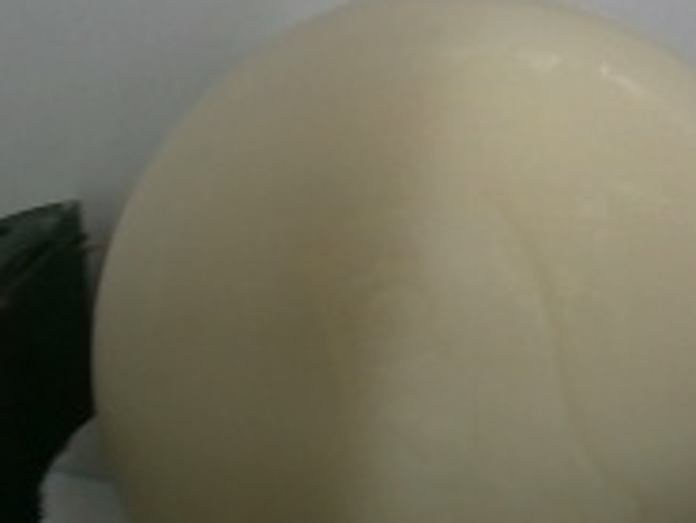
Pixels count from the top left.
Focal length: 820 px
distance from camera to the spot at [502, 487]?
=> 67 mm
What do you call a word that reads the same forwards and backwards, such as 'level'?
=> A palindrome
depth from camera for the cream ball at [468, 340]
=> 62 mm
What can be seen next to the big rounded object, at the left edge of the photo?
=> A dark, nearly black object
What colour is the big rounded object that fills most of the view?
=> It is a pale cream or beige colour.
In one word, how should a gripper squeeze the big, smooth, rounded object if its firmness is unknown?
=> Gently
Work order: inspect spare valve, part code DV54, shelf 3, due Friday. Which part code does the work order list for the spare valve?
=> The part code listed is DV54.
